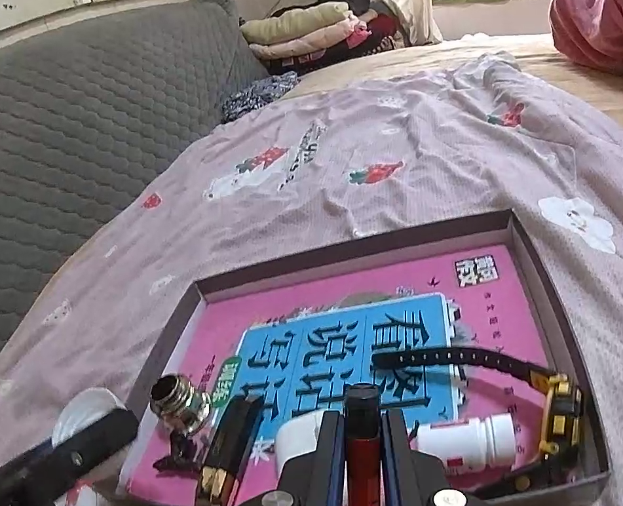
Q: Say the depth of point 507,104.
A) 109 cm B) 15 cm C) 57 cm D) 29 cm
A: C) 57 cm
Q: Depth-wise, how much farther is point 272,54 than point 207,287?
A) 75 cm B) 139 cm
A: B) 139 cm
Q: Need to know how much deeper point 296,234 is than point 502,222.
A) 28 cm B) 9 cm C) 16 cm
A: C) 16 cm
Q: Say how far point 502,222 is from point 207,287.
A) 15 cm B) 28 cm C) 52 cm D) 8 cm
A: B) 28 cm
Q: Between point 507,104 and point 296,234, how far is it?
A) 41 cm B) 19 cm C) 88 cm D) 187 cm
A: A) 41 cm
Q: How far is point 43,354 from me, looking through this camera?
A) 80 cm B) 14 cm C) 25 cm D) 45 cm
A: D) 45 cm
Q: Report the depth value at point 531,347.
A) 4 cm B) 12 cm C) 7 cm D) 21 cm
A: D) 21 cm
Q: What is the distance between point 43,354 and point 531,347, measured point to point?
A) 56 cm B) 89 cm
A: A) 56 cm
